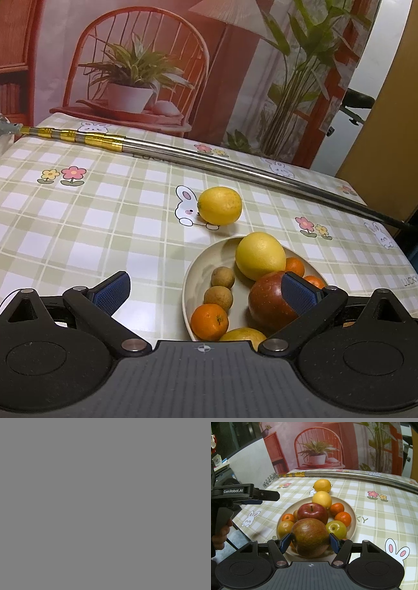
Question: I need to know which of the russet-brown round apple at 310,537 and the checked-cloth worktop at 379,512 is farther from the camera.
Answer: The checked-cloth worktop

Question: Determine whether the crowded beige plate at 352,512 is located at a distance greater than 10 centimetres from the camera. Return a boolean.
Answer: True

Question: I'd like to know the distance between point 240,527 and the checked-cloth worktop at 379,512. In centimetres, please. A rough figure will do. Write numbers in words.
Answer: Fifty-one centimetres

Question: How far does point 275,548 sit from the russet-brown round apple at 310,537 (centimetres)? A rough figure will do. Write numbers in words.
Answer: Five centimetres

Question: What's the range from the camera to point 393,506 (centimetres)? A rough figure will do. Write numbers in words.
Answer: Twenty-three centimetres

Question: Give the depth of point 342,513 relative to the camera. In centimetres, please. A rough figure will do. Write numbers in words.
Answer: Twenty-one centimetres

